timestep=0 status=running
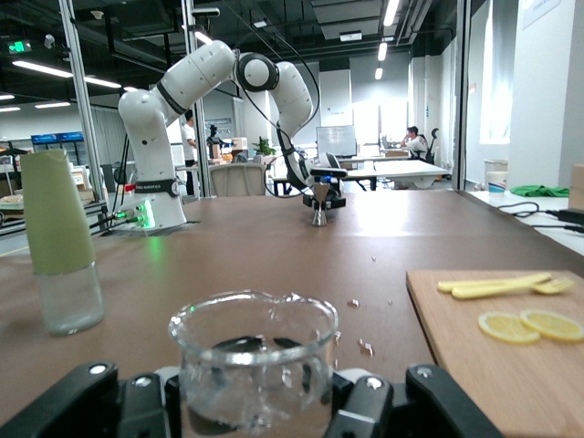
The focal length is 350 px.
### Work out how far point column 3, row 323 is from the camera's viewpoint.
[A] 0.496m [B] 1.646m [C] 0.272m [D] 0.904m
A

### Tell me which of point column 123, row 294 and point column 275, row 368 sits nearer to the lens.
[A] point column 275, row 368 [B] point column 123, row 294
A

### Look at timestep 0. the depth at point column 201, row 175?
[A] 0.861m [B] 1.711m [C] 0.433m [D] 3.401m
B

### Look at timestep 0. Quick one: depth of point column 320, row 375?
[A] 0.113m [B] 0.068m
A

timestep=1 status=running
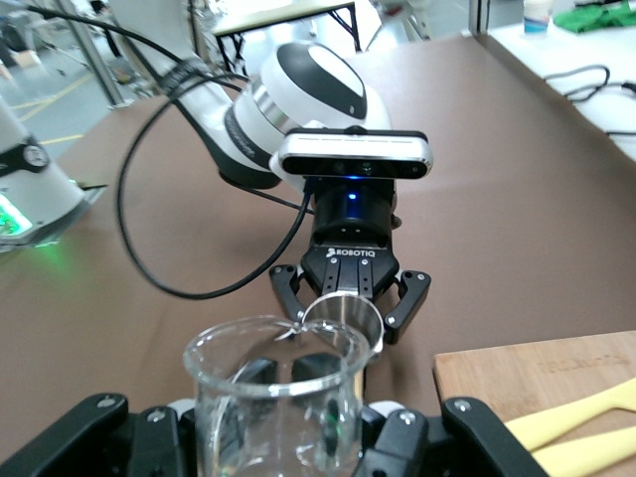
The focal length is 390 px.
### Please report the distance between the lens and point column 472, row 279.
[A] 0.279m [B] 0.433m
B

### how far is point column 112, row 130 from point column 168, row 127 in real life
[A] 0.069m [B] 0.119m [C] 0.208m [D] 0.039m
C

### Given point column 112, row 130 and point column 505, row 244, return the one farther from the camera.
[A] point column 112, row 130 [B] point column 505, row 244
A

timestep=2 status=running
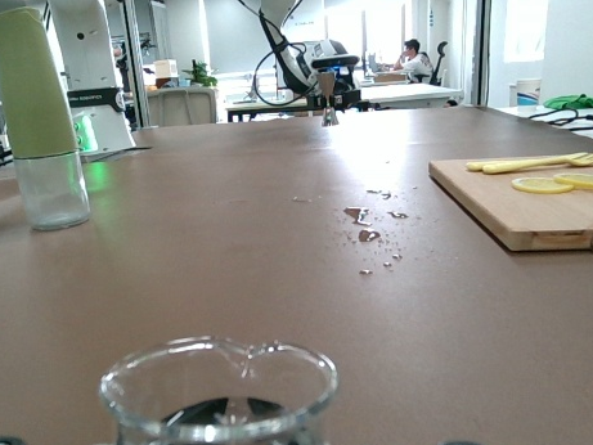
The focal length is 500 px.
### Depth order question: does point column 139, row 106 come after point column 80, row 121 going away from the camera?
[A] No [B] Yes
B

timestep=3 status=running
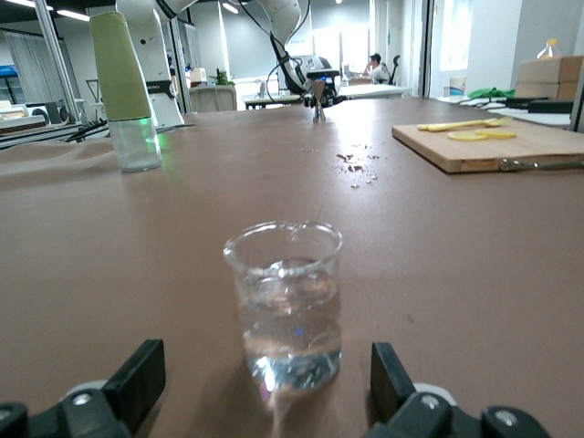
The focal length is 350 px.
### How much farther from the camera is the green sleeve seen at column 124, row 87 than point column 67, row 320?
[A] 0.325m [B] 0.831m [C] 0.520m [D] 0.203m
A

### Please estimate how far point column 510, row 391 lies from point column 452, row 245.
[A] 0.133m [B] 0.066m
A

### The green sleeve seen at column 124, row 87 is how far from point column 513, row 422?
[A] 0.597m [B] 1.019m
A

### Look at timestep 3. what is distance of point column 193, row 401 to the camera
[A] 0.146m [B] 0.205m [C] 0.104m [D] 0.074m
A

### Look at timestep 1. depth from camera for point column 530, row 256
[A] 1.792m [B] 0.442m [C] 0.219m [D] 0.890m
B

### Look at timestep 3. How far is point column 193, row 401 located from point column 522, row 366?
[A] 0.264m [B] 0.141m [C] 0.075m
B

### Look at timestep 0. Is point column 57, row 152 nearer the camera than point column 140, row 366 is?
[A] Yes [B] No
B

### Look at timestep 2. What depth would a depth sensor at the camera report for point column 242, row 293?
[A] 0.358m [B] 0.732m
A

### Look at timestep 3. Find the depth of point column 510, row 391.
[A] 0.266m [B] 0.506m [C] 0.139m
C

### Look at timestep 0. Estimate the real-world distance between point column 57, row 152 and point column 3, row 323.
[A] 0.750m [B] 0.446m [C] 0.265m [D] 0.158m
C

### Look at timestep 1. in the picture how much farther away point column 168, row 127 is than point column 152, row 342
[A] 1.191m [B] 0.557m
B

